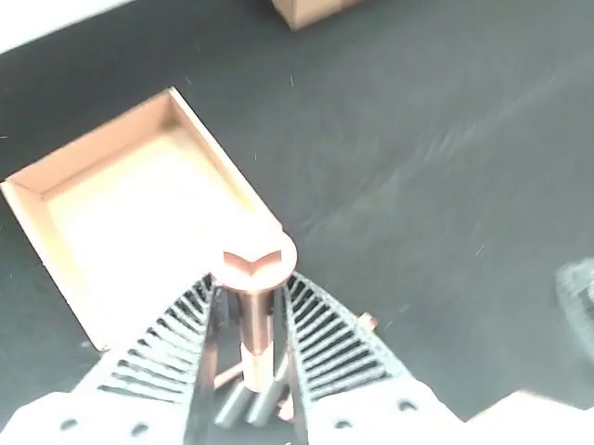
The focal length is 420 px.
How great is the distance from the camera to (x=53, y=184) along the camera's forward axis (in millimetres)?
377

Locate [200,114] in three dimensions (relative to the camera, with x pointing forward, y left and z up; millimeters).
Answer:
(412, 86, 98)

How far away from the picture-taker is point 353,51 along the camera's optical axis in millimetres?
472

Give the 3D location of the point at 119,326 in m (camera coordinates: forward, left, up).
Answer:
(0.340, 0.136, -0.090)

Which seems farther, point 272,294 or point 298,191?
point 298,191

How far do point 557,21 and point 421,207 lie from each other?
344 millimetres

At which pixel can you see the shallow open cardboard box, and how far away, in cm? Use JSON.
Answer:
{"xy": [122, 213], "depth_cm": 37.7}

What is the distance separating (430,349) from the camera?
14.28 inches

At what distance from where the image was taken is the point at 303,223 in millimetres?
386

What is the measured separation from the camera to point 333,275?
0.373 meters

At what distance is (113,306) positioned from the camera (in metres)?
0.346

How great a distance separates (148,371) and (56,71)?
41.6cm

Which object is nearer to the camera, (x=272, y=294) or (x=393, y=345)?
(x=272, y=294)

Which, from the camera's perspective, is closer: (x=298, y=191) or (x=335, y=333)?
(x=335, y=333)

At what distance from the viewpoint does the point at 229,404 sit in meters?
0.326

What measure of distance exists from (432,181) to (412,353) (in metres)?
0.168

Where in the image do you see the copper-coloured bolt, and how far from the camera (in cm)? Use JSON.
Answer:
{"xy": [252, 262], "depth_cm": 11.1}

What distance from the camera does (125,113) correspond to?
0.406m

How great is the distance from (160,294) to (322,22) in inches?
13.64
